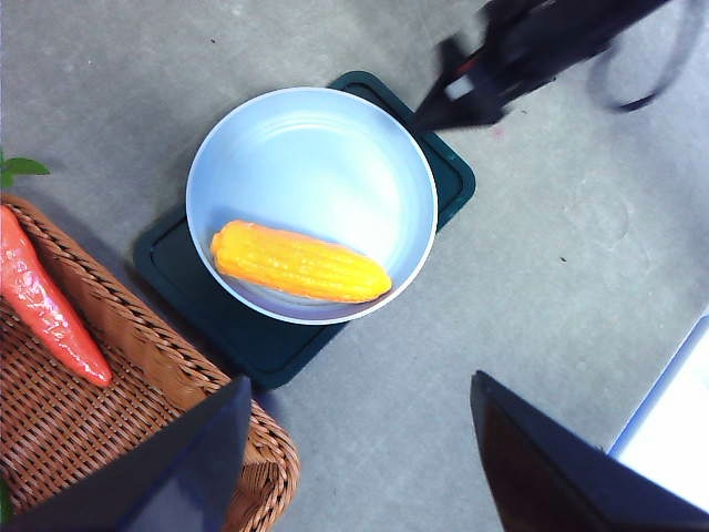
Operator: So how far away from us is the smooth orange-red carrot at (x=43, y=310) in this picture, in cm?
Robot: 33.7 centimetres
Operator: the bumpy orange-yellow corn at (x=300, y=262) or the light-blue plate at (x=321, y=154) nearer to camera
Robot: The bumpy orange-yellow corn
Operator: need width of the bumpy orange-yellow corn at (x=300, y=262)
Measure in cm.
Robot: 4.8 centimetres
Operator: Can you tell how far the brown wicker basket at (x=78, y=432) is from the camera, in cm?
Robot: 35.5 centimetres
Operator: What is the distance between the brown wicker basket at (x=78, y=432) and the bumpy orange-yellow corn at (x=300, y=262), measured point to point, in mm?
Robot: 196 millimetres
